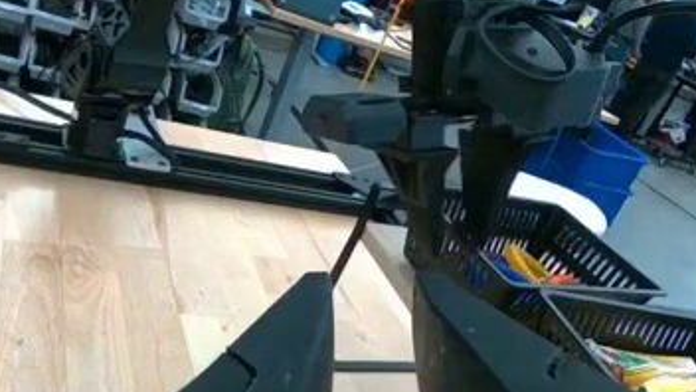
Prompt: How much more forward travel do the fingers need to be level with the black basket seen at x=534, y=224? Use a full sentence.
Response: Along the gripper's pointing direction, the black basket seen at x=534, y=224 lies ahead of the fingertips by 37.9 cm.

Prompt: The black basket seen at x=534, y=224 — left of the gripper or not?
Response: no

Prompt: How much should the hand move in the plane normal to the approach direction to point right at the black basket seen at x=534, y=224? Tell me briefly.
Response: Move the gripper 17.3 cm right and 15.5 cm down.

